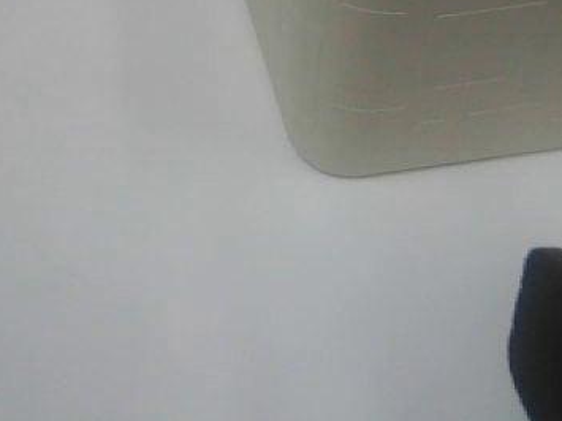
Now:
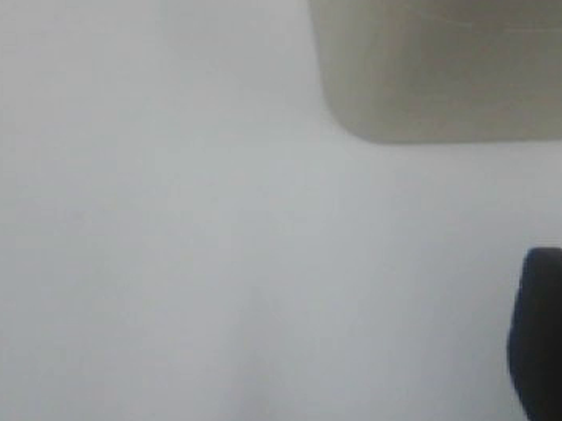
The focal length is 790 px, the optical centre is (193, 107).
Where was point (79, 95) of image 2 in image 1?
[45, 163]
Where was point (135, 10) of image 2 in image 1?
[94, 81]
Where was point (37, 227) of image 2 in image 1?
[8, 293]
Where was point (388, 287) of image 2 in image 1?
[378, 313]
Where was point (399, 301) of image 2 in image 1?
[391, 326]
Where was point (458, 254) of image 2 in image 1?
[444, 272]
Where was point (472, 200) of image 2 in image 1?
[449, 219]
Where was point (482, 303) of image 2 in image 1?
[476, 318]
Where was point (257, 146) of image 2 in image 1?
[227, 192]
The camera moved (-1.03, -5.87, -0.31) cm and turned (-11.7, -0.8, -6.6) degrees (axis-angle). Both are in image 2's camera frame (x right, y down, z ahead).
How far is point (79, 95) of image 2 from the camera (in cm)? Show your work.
Match in image 1: (45, 163)
Lens distortion: small
Corrected for the turn = (45, 163) rotated by (11.7, 0.8, 6.6) degrees = (59, -16)
Shift in y = -16 − 95 = -111 px
Pixels from centre = -16 − 107 = -123 px
Depth = (focal length × move down − pixels from centre × move ahead) ÷ shift = (790 × (-5.87) − (-123) × (-0.31)) ÷ (-111) = (-4637.3 − 38.13) ÷ (-111) = -4675.43 ÷ (-111) = 42.1 cm
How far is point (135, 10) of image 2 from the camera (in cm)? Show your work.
Match in image 1: (94, 81)
Lens distortion: small
Corrected for the turn = (94, 81) rotated by (11.7, 0.8, 6.6) degrees = (116, -94)
Shift in y = -94 − 10 = -104 px
Pixels from centre = -94 − 107 = -201 px
Depth = (focal length × move down − pixels from centre × move ahead) ÷ shift = (790 × (-5.87) − (-201) × (-0.31)) ÷ (-104) = (-4637.3 − 62.31) ÷ (-104) = -4699.61 ÷ (-104) = 45.2 cm
